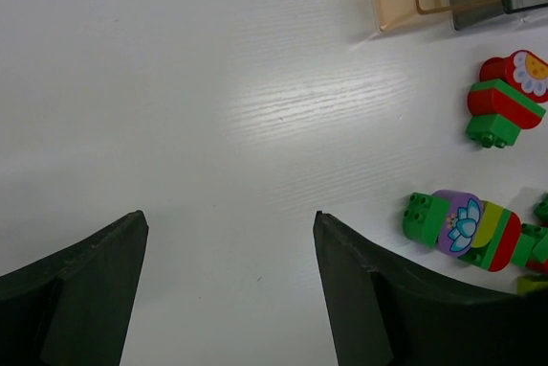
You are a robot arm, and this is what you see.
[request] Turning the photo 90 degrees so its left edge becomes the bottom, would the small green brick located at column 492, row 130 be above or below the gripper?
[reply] Above
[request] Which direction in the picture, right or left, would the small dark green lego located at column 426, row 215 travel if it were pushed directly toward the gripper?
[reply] Left
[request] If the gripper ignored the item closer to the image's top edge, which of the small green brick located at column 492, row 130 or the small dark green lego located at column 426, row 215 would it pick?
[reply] The small dark green lego
